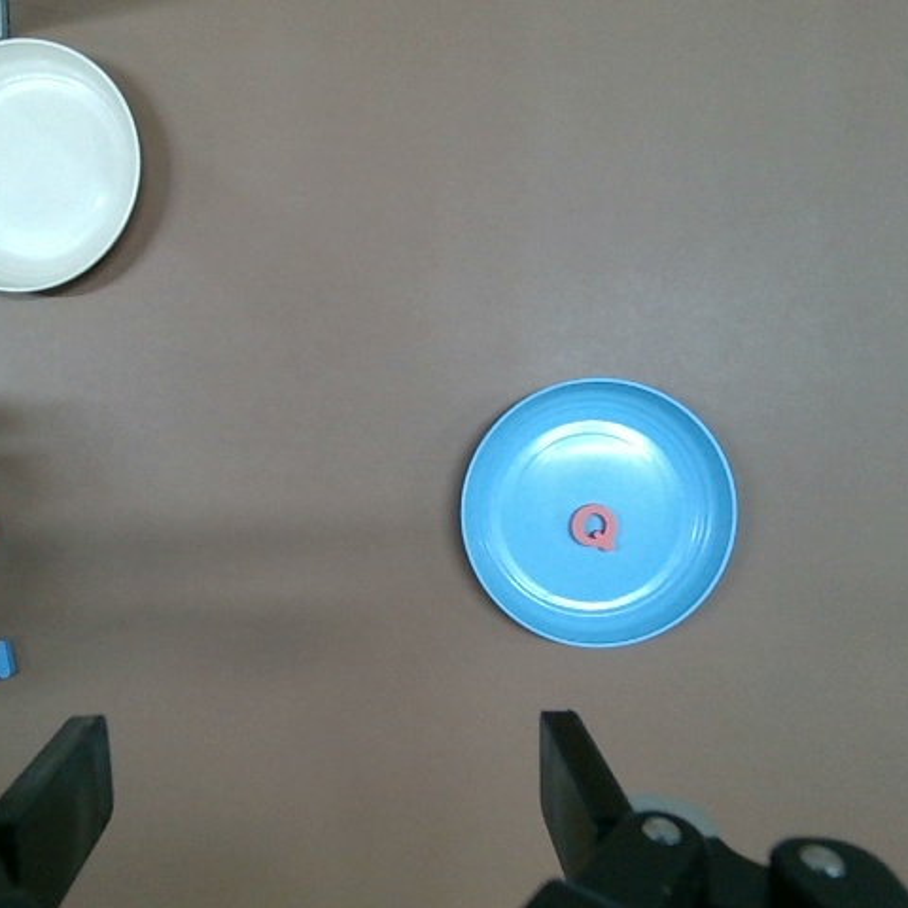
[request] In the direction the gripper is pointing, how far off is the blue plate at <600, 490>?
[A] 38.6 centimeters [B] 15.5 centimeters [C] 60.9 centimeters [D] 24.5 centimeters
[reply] A
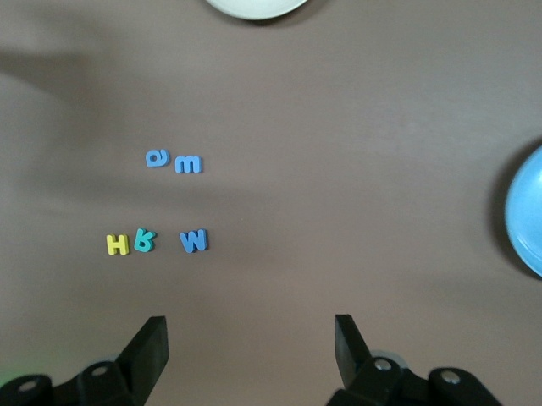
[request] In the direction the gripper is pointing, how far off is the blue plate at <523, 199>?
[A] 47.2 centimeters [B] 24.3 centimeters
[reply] B
